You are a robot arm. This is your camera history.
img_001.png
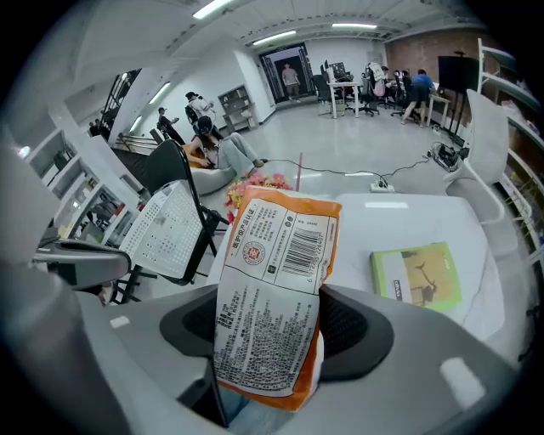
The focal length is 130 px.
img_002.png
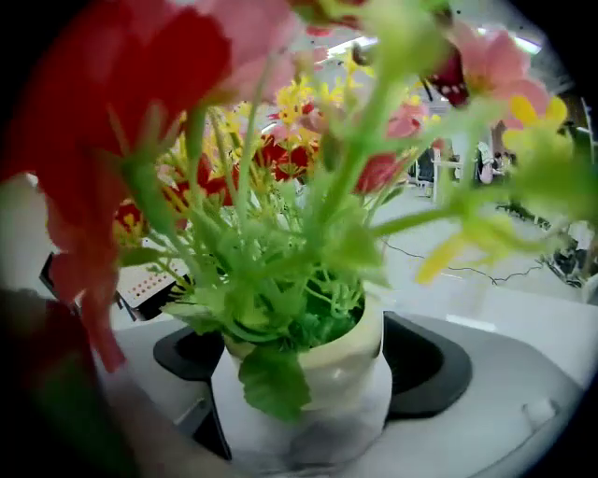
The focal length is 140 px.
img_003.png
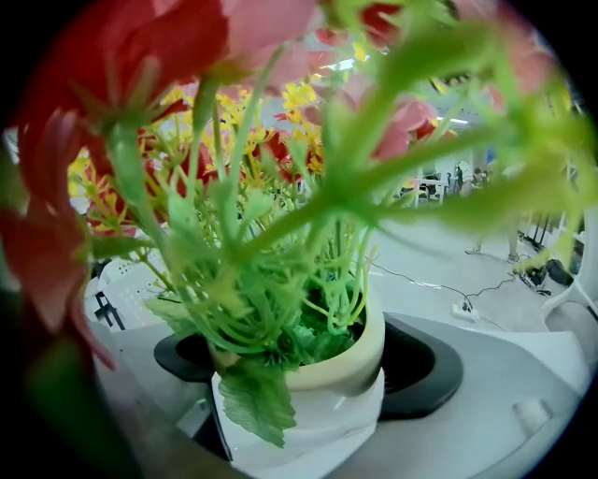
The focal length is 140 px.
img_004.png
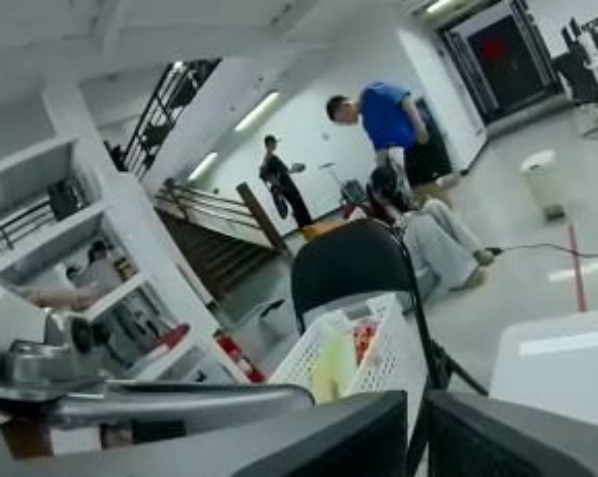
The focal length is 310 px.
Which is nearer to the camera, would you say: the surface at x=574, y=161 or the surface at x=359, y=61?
surface at x=574, y=161

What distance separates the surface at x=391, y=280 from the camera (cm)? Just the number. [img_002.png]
69.3

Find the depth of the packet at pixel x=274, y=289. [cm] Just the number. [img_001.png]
7.5

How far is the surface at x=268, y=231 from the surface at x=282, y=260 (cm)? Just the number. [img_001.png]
2.3

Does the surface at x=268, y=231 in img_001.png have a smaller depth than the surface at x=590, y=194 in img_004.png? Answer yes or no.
yes

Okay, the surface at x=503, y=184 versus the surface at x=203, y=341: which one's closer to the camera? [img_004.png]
surface at x=203, y=341

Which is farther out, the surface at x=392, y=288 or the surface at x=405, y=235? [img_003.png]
surface at x=405, y=235

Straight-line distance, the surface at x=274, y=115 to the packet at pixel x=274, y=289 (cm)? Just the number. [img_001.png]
503.7

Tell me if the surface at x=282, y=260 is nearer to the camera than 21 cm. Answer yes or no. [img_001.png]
yes

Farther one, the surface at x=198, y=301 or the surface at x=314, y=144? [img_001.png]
surface at x=314, y=144

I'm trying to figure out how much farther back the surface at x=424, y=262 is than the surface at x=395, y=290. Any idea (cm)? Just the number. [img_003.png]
18.3

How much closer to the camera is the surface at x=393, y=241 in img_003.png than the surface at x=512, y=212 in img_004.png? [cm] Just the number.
57.6

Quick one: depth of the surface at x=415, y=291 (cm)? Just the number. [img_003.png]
78.8

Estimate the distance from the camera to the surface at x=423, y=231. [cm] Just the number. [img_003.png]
157.7

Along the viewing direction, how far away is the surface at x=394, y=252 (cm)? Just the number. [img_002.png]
92.0

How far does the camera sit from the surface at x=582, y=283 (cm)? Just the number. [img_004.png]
94.2

